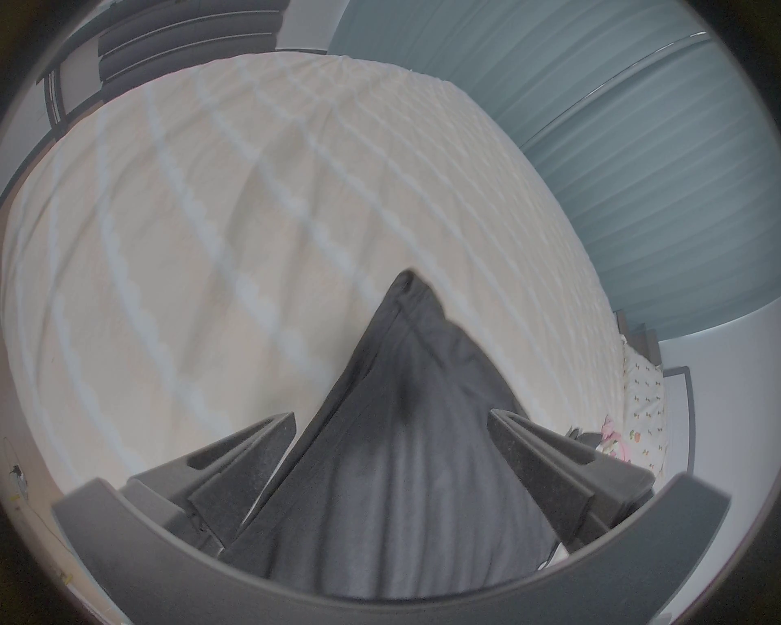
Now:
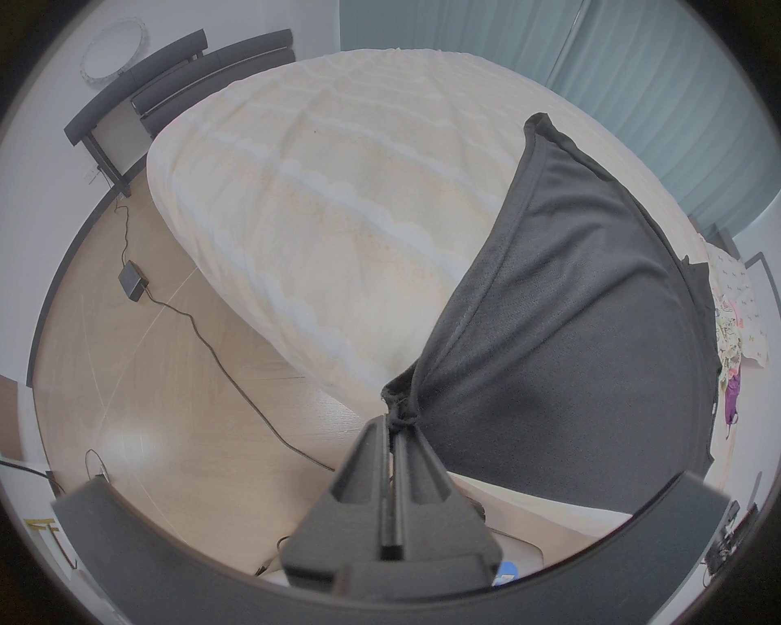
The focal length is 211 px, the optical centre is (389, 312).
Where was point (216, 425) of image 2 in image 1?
out of view
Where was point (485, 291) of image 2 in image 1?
moved
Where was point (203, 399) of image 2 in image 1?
out of view
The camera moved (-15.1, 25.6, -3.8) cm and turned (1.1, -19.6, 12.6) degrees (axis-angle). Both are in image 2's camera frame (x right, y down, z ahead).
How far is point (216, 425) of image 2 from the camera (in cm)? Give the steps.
Match in image 1: out of view, so can't triangulate
Estimated depth ~ 42.2 cm
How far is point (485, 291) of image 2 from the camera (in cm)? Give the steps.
Match in image 1: it moved, so can't triangulate
Estimated depth ~ 11.0 cm
